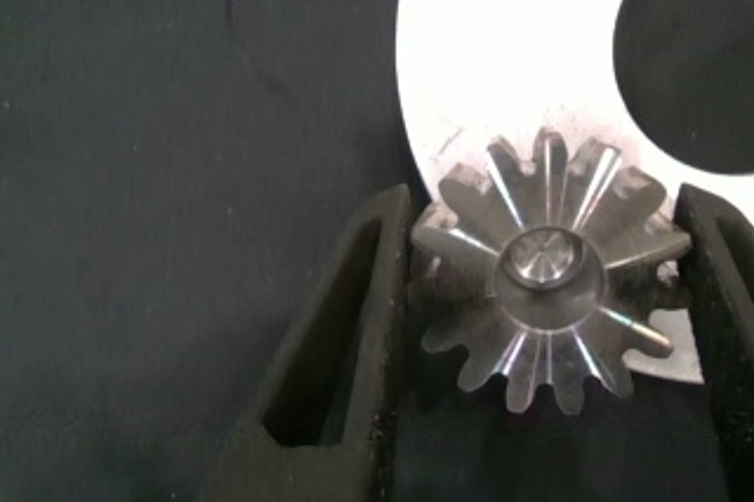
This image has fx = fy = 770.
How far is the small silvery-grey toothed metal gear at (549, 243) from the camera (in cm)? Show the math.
Actual size ≈ 4.0 cm
Opposite edges: (520, 410), (567, 148)
Size in pixels = √((567 - 520)² + (410 - 148)²) = 266 px
Distance = focal length · actual size / size in pixels = 770 · 4.0 / 266 = 11.6 cm
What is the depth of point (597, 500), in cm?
17.3
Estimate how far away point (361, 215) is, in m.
0.109
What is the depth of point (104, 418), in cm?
18.3
